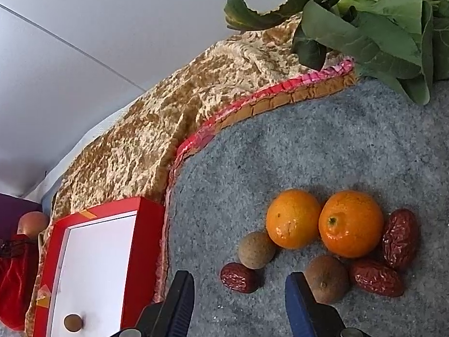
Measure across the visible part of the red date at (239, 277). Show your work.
Physical size ≈ 2.9 cm
Endpoints: (220, 272), (263, 284)
Apparent size = sqrt((263 - 220)^2 + (284 - 272)^2) = 45 px
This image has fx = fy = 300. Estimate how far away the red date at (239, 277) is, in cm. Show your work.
Distance = focal length * physical size / apparent size = 300 * 2.9 / 45 = 19.3 cm
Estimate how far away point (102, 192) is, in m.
0.371
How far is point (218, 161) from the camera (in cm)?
22.6
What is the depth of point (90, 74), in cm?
35.9
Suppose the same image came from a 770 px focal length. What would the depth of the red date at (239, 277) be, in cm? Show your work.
Distance = focal length * physical size / apparent size = 770 * 2.9 / 45 = 49.6 cm
